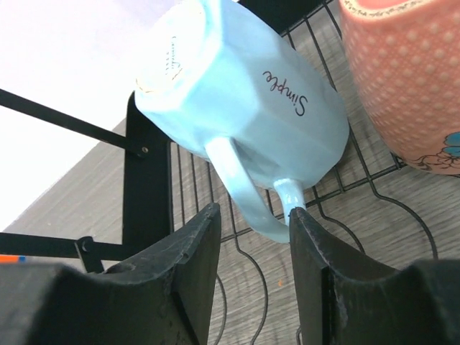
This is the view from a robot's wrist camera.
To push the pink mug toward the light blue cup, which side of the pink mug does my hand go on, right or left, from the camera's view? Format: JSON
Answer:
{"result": "right"}
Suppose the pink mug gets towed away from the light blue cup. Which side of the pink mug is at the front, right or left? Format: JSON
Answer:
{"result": "right"}
